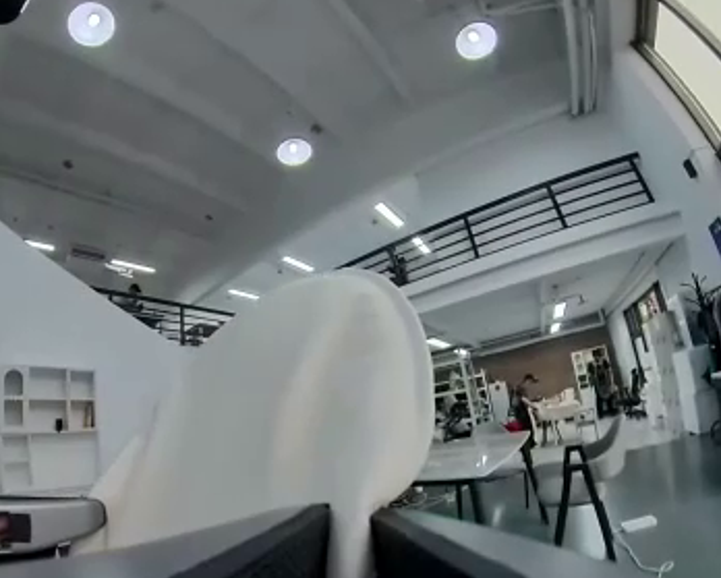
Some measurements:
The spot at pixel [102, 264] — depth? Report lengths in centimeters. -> 574.3 centimeters
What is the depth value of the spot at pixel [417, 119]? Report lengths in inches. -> 195.5 inches
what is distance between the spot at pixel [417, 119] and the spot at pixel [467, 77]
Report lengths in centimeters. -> 101.7 centimeters
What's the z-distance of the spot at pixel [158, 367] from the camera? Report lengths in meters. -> 3.216 meters
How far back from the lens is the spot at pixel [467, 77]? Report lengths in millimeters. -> 4533 millimeters
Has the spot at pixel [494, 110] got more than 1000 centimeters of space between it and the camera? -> no
